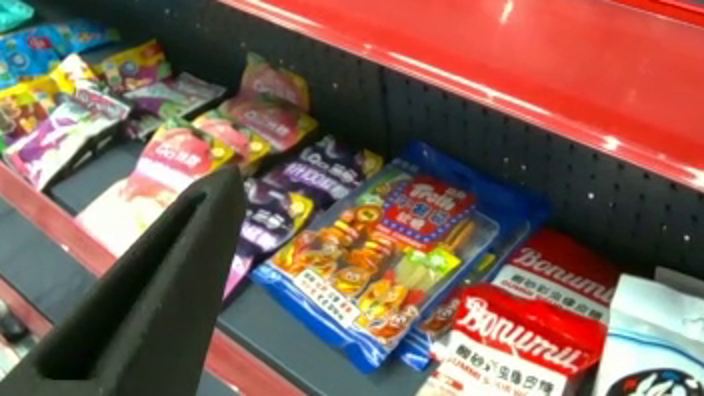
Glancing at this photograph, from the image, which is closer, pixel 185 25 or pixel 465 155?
pixel 465 155

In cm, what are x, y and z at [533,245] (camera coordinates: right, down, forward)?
(18.4, 4.8, 64.5)

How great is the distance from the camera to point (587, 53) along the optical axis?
0.161 meters

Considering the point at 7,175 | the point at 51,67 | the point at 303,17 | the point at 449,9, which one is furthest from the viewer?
the point at 51,67

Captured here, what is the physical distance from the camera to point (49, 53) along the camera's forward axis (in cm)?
101.0

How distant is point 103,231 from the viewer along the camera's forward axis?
730 mm

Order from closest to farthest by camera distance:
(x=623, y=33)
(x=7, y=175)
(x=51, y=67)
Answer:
(x=623, y=33)
(x=7, y=175)
(x=51, y=67)

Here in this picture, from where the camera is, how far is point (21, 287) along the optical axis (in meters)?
1.264

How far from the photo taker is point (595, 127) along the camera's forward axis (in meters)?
0.163

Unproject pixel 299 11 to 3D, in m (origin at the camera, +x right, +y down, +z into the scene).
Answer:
(-0.016, -0.061, 0.223)

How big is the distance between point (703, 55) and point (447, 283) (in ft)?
1.508

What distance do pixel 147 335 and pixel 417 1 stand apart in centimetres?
13.4

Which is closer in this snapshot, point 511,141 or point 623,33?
point 623,33

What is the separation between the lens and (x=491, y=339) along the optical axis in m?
0.521

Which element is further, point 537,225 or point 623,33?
point 537,225

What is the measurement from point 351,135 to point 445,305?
31.3 cm

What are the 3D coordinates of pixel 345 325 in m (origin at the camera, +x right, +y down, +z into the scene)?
(-0.003, 0.109, 0.569)

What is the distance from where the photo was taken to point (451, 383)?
1.677 feet

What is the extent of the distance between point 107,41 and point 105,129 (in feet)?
0.915

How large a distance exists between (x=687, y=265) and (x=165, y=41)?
2.648ft

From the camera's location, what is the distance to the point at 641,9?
151 millimetres

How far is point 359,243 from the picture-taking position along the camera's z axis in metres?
0.635

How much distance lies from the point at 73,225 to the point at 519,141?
48.7 centimetres
